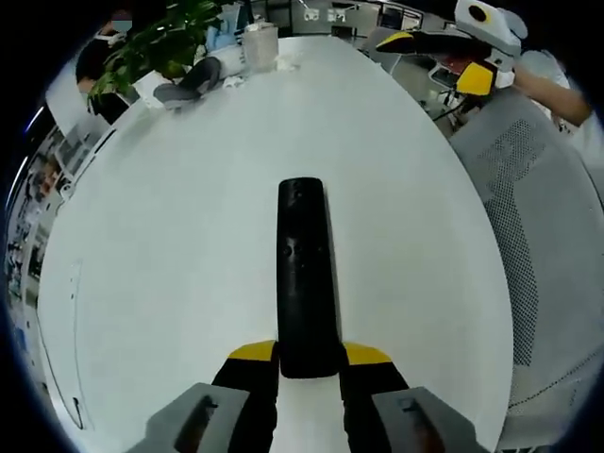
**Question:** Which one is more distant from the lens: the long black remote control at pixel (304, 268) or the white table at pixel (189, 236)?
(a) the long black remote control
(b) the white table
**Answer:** (b)

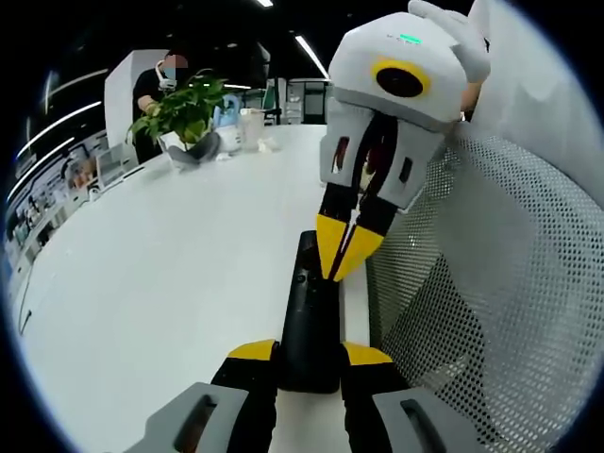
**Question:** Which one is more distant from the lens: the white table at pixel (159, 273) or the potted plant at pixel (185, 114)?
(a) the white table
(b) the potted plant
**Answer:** (b)

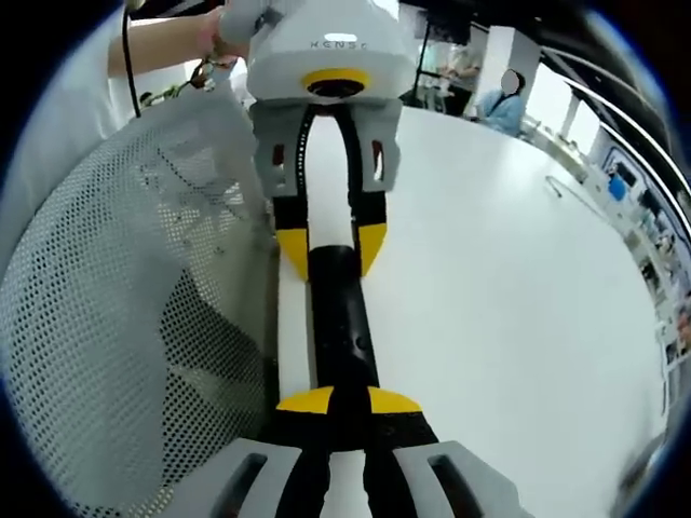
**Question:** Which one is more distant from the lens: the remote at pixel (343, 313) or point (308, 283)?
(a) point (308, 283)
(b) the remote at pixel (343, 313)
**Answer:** (a)

